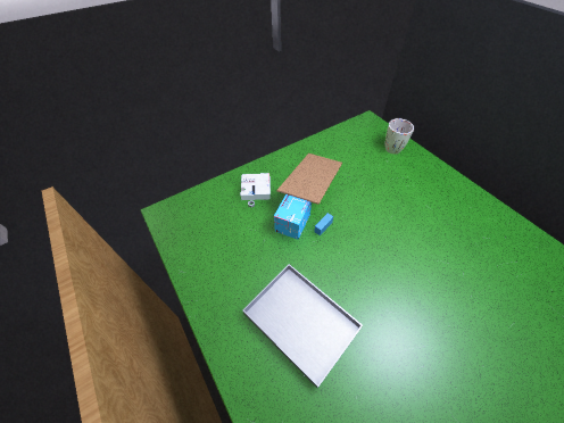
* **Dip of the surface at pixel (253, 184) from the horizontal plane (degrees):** 0
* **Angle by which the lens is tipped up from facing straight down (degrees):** 37
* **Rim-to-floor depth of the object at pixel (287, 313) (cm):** 1.9
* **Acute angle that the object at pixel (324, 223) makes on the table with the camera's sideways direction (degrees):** 49
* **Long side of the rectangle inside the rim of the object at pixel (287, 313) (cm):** 18.6
